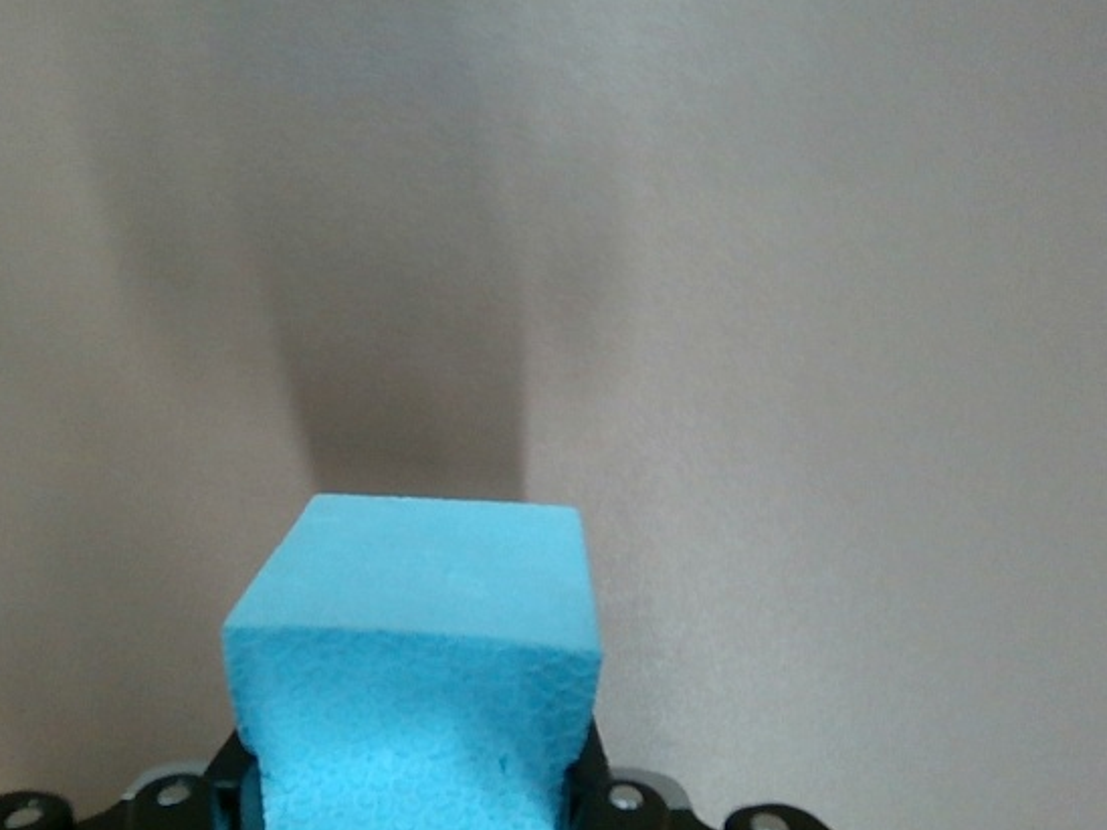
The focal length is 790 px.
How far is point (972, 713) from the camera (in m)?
0.239
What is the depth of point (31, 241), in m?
0.234
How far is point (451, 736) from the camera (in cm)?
12.1
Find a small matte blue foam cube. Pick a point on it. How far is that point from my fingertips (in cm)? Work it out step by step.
Where the fingertips would meet: pixel (423, 752), depth ≈ 16.4 cm
Small matte blue foam cube: pixel (415, 649), depth ≈ 11.8 cm
Ahead = object depth - fingertip depth = 11.8 - 16.4 = -4.6 cm
Right of the fingertips ≈ 0.2 cm
Down from the fingertips ≈ -3.3 cm
Straight-line distance = √(ahead² + right² + down²) = √((-4.6)² + 0.2² + (-3.3)²) = 5.7 cm
